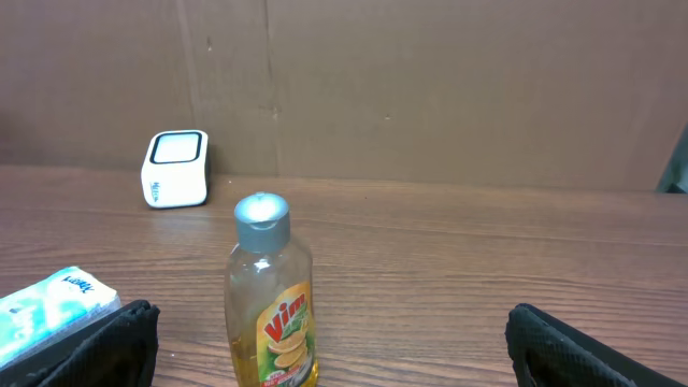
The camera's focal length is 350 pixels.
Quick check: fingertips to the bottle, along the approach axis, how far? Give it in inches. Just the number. 3.5
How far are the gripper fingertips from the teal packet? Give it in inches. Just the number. 7.6
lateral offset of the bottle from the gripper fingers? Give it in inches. 1.7 left
